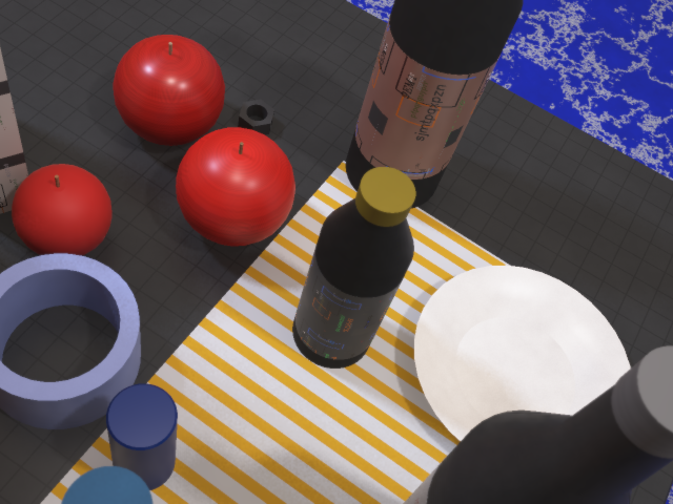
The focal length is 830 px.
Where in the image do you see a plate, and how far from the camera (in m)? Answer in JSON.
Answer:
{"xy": [512, 348], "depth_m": 0.596}

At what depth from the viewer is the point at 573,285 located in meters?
0.64

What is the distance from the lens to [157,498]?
50.1 cm

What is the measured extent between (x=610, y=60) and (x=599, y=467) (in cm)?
159.8

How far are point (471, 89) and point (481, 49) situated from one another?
0.125ft

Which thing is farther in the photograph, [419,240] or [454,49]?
[419,240]

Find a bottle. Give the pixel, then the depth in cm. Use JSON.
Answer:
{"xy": [355, 270], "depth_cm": 46.4}

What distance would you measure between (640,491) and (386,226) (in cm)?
27.5

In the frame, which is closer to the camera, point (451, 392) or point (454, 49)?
point (454, 49)

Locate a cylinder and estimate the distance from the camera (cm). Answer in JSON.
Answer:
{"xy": [143, 433], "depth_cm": 43.9}

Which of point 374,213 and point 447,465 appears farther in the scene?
point 374,213

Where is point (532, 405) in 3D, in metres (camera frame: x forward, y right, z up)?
(0.575, 0.134, -0.106)

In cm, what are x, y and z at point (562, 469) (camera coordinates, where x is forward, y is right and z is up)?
(29.6, 8.0, -7.7)

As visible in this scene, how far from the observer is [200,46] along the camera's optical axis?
61.0cm

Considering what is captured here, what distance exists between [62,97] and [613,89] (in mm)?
1308

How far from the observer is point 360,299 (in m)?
0.48

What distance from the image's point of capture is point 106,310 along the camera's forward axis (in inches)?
21.45

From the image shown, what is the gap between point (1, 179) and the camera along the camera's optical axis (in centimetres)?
55.4

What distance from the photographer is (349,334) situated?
523mm

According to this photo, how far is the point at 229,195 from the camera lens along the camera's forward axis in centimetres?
54.5
